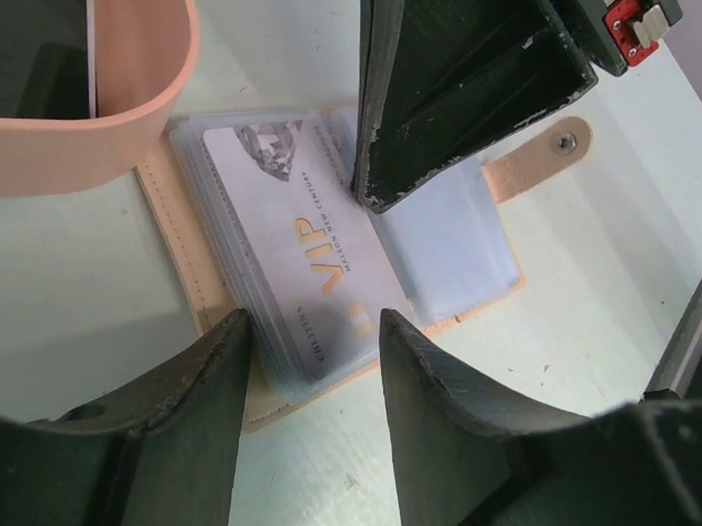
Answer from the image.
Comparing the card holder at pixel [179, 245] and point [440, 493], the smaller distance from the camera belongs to point [440, 493].
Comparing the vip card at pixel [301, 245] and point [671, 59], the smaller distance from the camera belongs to the vip card at pixel [301, 245].
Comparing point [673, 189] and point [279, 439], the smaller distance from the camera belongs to point [279, 439].
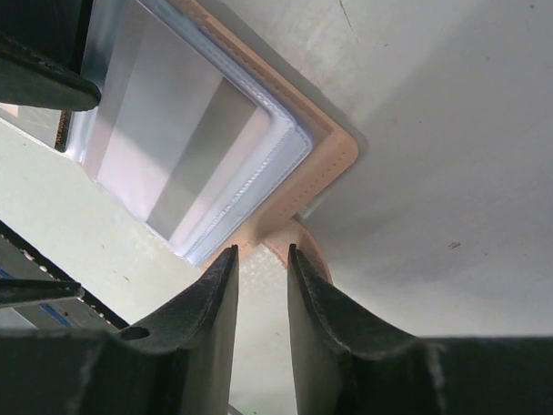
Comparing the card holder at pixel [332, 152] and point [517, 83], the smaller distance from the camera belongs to point [517, 83].
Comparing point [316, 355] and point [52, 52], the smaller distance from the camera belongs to point [316, 355].
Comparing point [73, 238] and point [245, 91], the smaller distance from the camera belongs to point [245, 91].
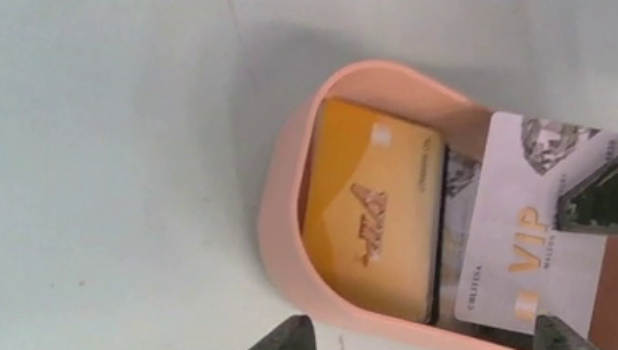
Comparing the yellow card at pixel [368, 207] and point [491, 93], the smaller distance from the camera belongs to the yellow card at pixel [368, 207].
